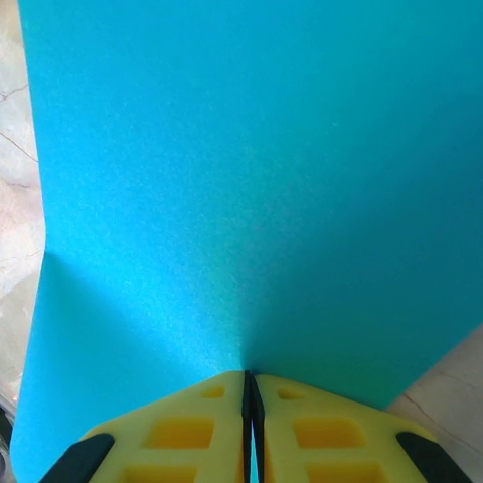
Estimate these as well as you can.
Compute the x-y correction (tool frame, no approach) needed to point the gripper at the paper at (284, 181). Reply in plain English. 0.4 centimeters to the right and 5.4 centimeters up in the gripper's frame.
